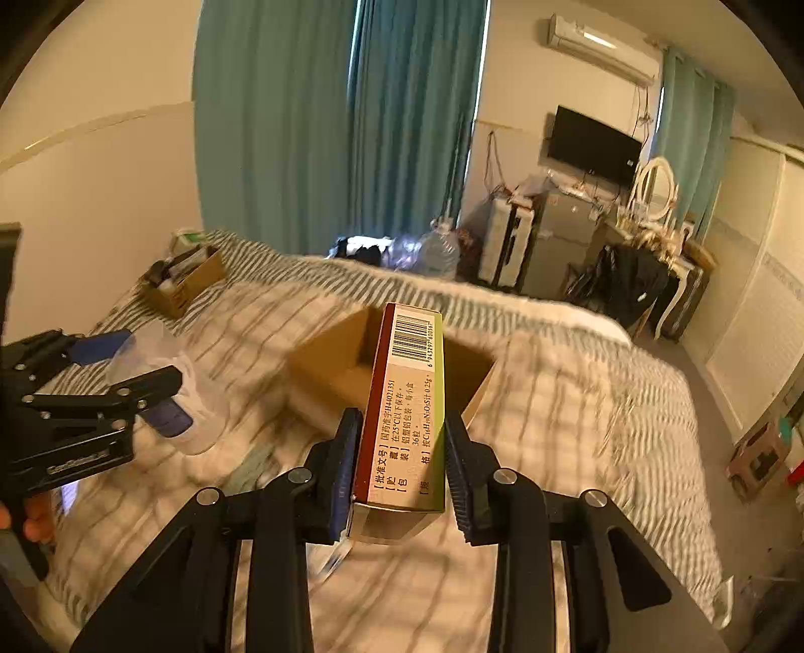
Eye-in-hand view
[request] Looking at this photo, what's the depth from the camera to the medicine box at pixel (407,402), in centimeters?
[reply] 10.8 cm.
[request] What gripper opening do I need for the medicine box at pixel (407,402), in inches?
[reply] 1.1 in.
